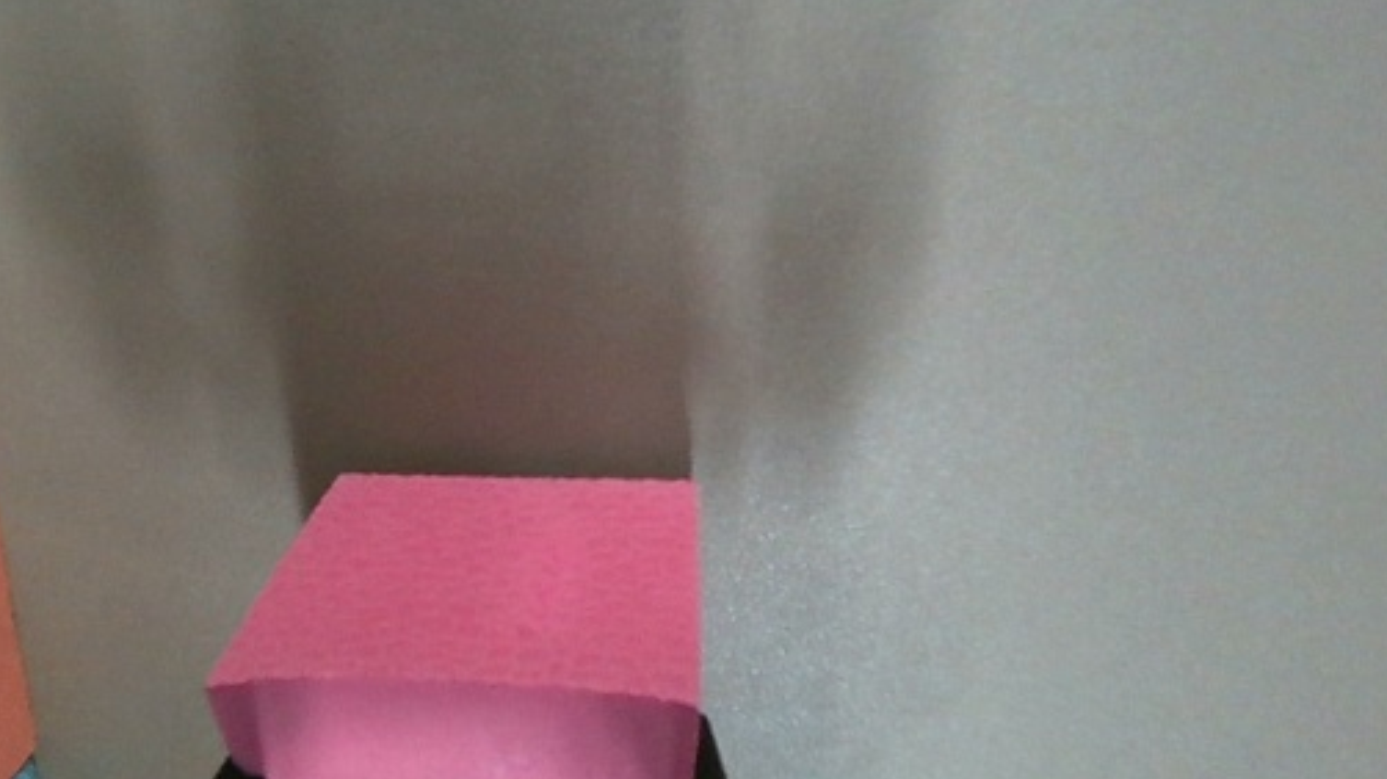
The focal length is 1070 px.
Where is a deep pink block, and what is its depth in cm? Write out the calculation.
Pixel: (460, 680)
Edges: (238, 761), (692, 761)
Apparent span = 692 - 238 = 454 px
Real span ~ 5.6 cm
Depth = focal length * real span / apparent span = 1070 * 5.6 / 454 = 13.2 cm
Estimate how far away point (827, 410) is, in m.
0.175
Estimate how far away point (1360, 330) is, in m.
0.161
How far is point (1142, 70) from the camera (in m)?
0.153
